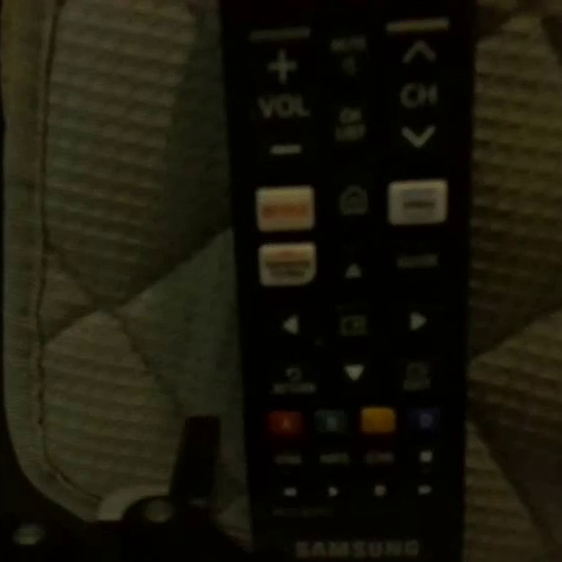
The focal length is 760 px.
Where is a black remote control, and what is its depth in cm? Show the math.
Pixel: (345, 70)
Edge pixels: (239, 294), (465, 294)
Size in the image = 465 - 239 = 226 px
Physical size ~ 4.1 cm
Depth = focal length * physical size / size in the image = 760 * 4.1 / 226 = 13.8 cm
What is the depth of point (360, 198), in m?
0.13
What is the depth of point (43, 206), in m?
0.17
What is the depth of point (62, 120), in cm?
15.9
